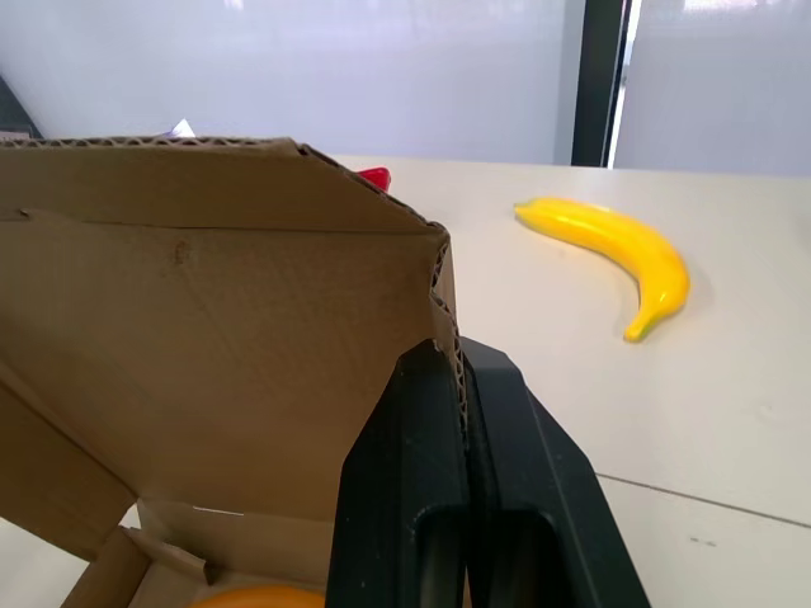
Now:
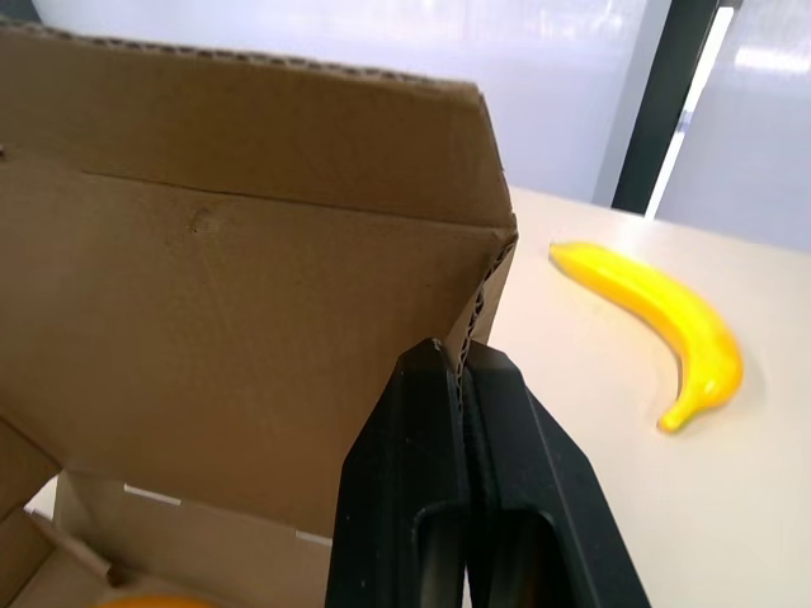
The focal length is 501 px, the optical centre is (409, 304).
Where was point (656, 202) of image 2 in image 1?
[613, 151]
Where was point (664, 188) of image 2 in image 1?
[617, 138]
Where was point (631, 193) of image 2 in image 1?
[587, 147]
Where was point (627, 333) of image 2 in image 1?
[591, 267]
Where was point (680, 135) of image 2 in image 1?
[624, 88]
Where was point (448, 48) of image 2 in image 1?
[397, 43]
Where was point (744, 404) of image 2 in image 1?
[695, 308]
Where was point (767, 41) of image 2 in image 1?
out of view
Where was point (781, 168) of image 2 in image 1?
[717, 102]
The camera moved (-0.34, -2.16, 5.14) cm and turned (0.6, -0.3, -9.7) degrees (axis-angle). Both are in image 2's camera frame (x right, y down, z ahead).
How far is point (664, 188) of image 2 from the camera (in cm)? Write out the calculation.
Match in image 1: (617, 138)
Lens distortion: small
Corrected for the turn = (617, 138) rotated by (-0.6, 0.3, 9.7) degrees = (644, 181)
Shift in x = 644 - 664 = -20 px
Pixels from centre = 644 - 409 = 235 px
Depth = (focal length * move right - pixels from centre * move ahead) / shift = (501 * (-0.34) - 235 * 5.14) / (-20) = (-170.34 - 1207.9) / (-20) = -1378.24 / (-20) = 68.9 cm
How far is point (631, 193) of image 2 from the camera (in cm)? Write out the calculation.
Match in image 1: (587, 147)
Lens distortion: small
Corrected for the turn = (587, 147) rotated by (-0.6, 0.3, 9.7) degrees = (613, 185)
Shift in x = 613 - 631 = -18 px
Pixels from centre = 613 - 409 = 204 px
Depth = (focal length * move right - pixels from centre * move ahead) / shift = (501 * (-0.34) - 204 * 5.14) / (-18) = (-170.34 - 1048.56) / (-18) = -1218.9 / (-18) = 67.7 cm
